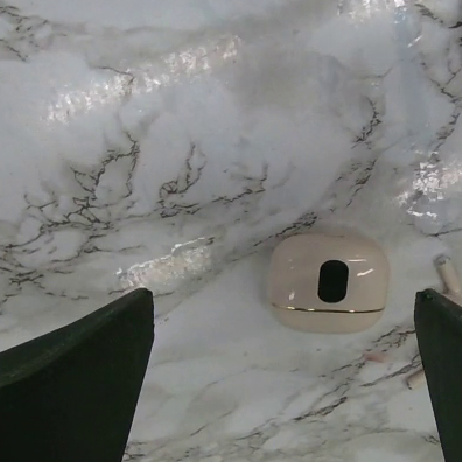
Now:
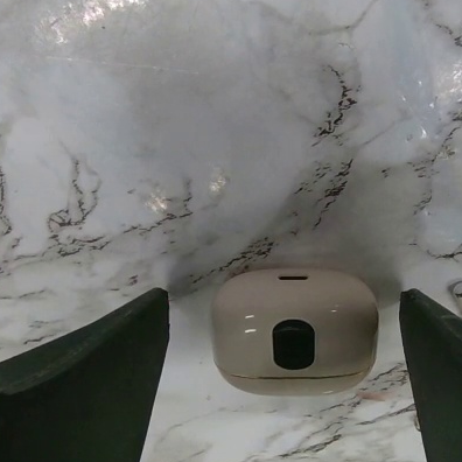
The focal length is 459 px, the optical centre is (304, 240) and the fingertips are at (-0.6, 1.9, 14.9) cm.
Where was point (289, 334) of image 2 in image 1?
[331, 272]
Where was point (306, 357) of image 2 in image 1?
[340, 292]
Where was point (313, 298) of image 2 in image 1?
[349, 247]
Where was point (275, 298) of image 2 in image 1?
[323, 246]
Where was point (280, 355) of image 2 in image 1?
[323, 289]
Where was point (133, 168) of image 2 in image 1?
[231, 154]
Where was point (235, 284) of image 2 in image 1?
[291, 240]
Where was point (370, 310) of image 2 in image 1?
[385, 262]
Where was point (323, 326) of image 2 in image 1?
[355, 268]
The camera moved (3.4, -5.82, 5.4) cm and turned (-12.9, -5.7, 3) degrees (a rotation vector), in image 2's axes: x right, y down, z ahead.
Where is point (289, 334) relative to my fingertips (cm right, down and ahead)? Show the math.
In image 1: (331, 272)
Lens distortion: small
With the camera's turn undone = (331, 272) rotated by (12.9, 5.7, -3) degrees = (377, 165)
Disparity in y = 165 - 334 = -169 px
Pixels from centre = 165 - 240 = -75 px
Depth = (focal length · move down - pixels from centre · move ahead) / disparity = (459 · (-5.82) - (-75) · 5.4) / (-169) = (-2671.38 - (-405)) / (-169) = -2266.38 / (-169) = 13.4 cm
Right of the camera = (x - centre x) · depth / focal length = (289 - 304) · 13.4 / 459 = -0.4 cm
Down from the camera = (y - centre y) · depth / focal length = (334 - 240) · 13.4 / 459 = 2.7 cm
From the fingertips = (right, down, depth) - fingertips = (-0.4, 2.7, 13.4) - (-0.6, 1.9, 14.9) = (0.2, 0.8, -1.5) cm
Between the fingers? yes
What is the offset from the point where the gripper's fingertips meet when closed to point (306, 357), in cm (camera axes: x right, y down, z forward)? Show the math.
In image 1: (340, 292)
Lens distortion: small
With the camera's turn undone = (340, 292) rotated by (12.9, 5.7, -3) degrees = (387, 185)
Disparity in y = 185 - 357 = -172 px
Pixels from centre = 185 - 240 = -55 px
Depth = (focal length · move down - pixels from centre · move ahead) / disparity = (459 · (-5.82) - (-55) · 5.4) / (-172) = (-2671.38 - (-297)) / (-172) = -2374.38 / (-172) = 13.8 cm
Right of the camera = (x - centre x) · depth / focal length = (306 - 304) · 13.8 / 459 = 0.1 cm
Down from the camera = (y - centre y) · depth / focal length = (357 - 240) · 13.8 / 459 = 3.5 cm
From the fingertips = (right, down, depth) - fingertips = (0.1, 3.5, 13.8) - (-0.6, 1.9, 14.9) = (0.7, 1.6, -1.1) cm
Between the fingers? yes
